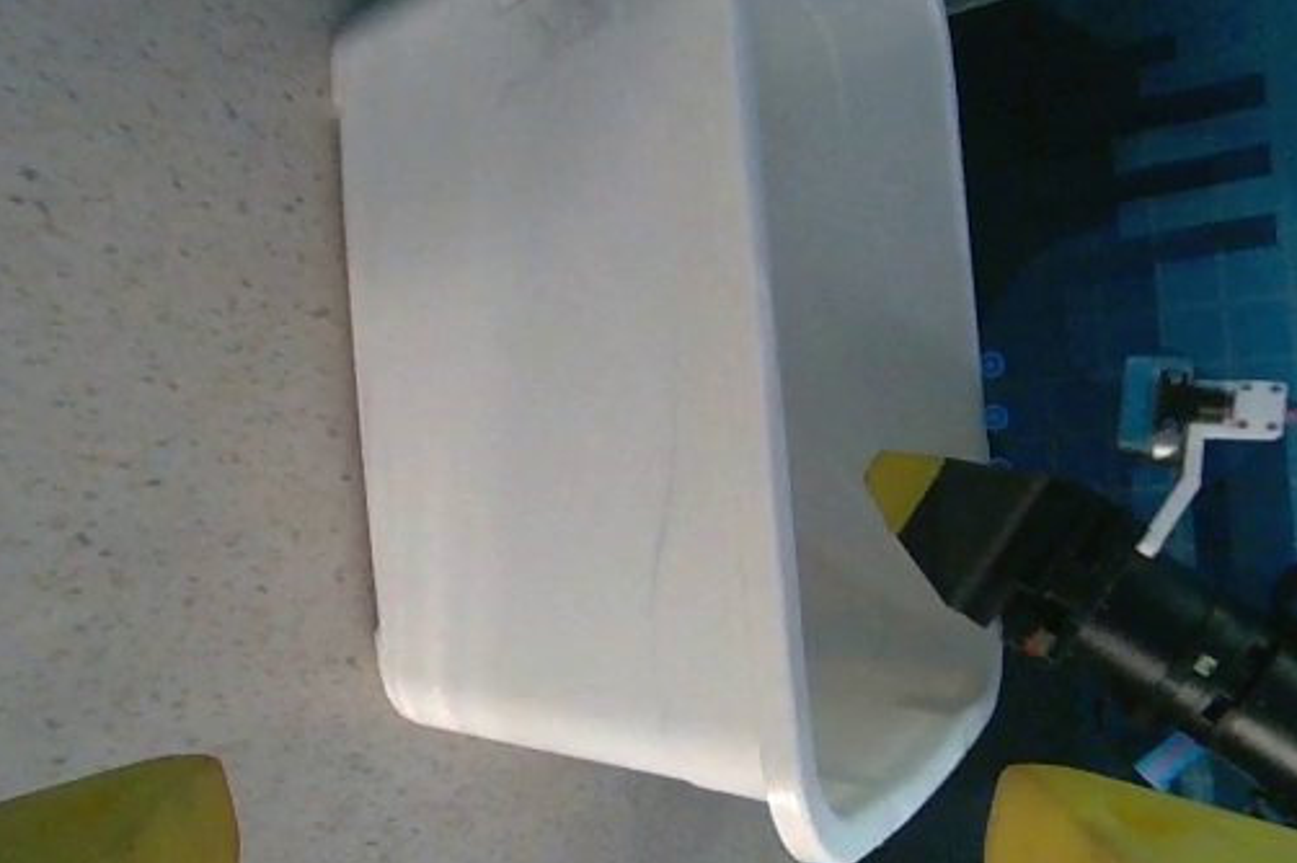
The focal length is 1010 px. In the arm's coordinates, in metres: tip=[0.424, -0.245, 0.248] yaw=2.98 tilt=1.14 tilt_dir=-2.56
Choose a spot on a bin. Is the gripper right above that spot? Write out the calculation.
Bin: pixel (595, 321)
Spot straight below the gripper: left of the image
Gap right in the image: about 0.157 m
Gap up in the image: about 0.109 m
Image right, in the arm's axes = (cos(yaw), sin(yaw)) = (cos(2.98), sin(2.98)) = (-0.987, 0.161)
Image up, in the arm's axes = (-sin(yaw), cos(yaw)) = (-0.161, -0.987)
Move = gap right * image right + gap up * image up = 0.157 * (-0.987, 0.161) + 0.109 * (-0.161, -0.987) = (-0.173, -0.082) m
Target = tip + move = (0.424, -0.245) + (-0.173, -0.082) = (0.251, -0.327) m
Distance to move = sqrt((-0.173)^2 + (-0.082)^2) = 0.191 m
Lined up (within 0.02 m)? 0.191 >= 0.02, so no
